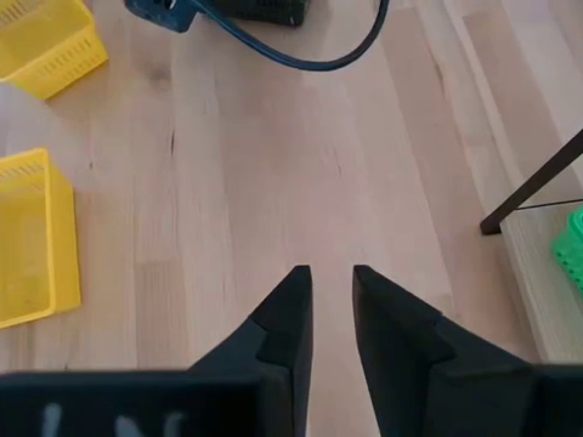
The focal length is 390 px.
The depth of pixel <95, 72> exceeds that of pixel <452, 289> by ten centimetres.
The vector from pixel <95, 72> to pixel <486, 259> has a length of forty-five centimetres.
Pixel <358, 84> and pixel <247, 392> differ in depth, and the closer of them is pixel <247, 392>.
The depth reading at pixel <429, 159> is thirty-eight centimetres.
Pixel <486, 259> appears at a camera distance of thirty-four centimetres.
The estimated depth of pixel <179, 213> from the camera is thirty-eight centimetres.
